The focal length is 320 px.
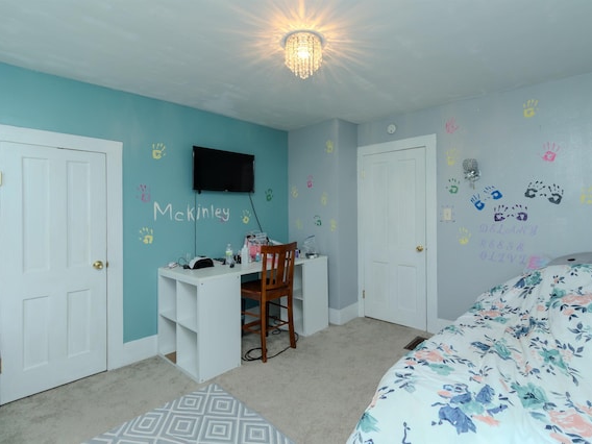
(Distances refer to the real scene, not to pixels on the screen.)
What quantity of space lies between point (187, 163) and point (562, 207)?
10.9 feet

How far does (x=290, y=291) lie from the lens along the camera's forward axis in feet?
10.2

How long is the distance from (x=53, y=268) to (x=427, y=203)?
3334 millimetres

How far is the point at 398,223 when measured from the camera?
356cm

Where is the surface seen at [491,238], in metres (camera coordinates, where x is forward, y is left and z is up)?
(2.90, -1.79, -0.15)

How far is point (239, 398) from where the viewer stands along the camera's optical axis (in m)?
2.29

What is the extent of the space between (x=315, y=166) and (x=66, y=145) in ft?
7.87

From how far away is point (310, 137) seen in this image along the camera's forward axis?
3.92 meters

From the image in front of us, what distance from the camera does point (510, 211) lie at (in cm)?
279

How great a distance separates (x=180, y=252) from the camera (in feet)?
10.4

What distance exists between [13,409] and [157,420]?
1.04 m

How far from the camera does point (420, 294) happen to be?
3402mm

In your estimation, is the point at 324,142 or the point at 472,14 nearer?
the point at 472,14

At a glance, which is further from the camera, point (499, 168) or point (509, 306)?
point (499, 168)

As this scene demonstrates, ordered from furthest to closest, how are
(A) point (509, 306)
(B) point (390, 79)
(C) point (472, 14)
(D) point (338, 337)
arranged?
(D) point (338, 337) > (B) point (390, 79) > (A) point (509, 306) > (C) point (472, 14)

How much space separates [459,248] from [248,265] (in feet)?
6.72

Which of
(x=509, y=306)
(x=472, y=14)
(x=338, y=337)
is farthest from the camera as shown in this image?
(x=338, y=337)

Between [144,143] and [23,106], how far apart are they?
32.5 inches

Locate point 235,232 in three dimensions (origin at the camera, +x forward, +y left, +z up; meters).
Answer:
(3.62, 0.67, -0.12)

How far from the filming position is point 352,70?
2.39m

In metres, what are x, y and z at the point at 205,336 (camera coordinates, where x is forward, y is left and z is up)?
(2.56, 0.70, -0.89)

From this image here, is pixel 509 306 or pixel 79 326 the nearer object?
pixel 509 306

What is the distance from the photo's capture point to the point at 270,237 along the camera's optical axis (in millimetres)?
3960
